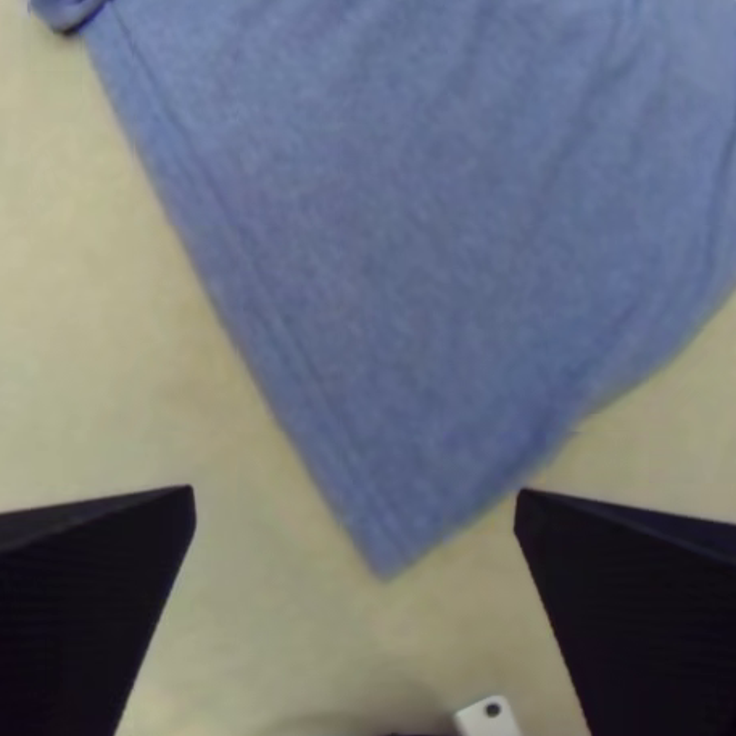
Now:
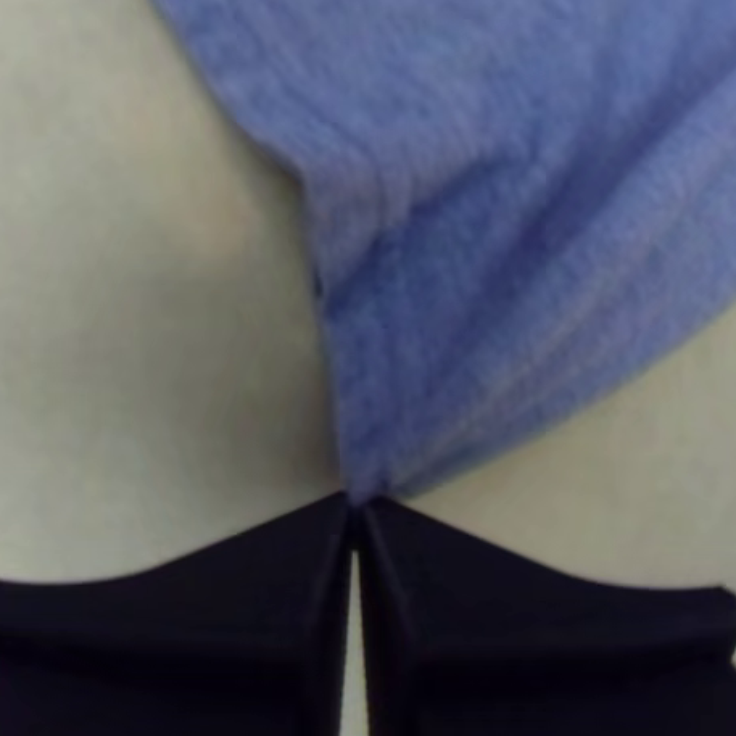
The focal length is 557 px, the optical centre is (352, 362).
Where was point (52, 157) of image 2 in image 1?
[111, 307]
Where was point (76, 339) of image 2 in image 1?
[117, 412]
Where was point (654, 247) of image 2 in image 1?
[473, 379]
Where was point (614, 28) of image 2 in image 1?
[459, 231]
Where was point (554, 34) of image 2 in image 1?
[412, 242]
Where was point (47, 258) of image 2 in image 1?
[105, 365]
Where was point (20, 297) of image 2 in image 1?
[86, 384]
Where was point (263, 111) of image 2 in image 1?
[229, 296]
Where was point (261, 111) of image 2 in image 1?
[228, 296]
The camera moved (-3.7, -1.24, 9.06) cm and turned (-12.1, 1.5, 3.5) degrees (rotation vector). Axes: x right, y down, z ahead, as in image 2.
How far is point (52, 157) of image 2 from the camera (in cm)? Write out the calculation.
Match in image 1: (111, 307)
Lens distortion: too large to triangulate
Depth by eye ≈ 10.6 cm
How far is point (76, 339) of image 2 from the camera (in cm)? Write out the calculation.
Match in image 1: (117, 412)
Lens distortion: too large to triangulate
Depth by eye ≈ 11.3 cm
